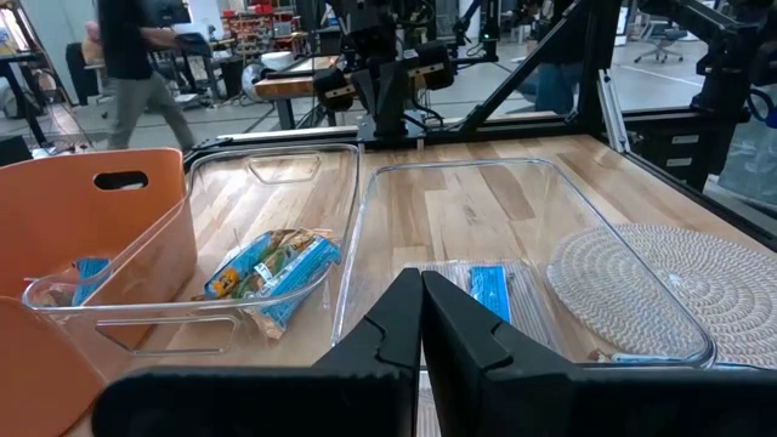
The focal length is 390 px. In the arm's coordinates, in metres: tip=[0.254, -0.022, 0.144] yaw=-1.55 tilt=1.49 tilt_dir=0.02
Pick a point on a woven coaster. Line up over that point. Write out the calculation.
Woven coaster: pixel (719, 274)
Where the gripper would land: below the picture
Gap right in the picture ≈ 0.270 m
Gap up in the picture ≈ 0.203 m
Picture right, in the arm's axes = (cos(yaw), sin(yaw)) = (cos(-1.55), sin(-1.55)) = (0.021, -1.000)
Picture up, in the arm's axes = (-sin(yaw), cos(yaw)) = (1.000, 0.021)
Move = gap right × picture right + gap up × picture up = 0.270 × (0.021, -1.000) + 0.203 × (1.000, 0.021) = (0.209, -0.266) m
New position = tip + move = (0.254, -0.022) + (0.209, -0.266) = (0.463, -0.288) m
Length of the move = √(0.209² + (-0.266)²) = 0.338 m
Lined up to begin with (within 0.02 m)? 0.338 ≥ 0.02, so no
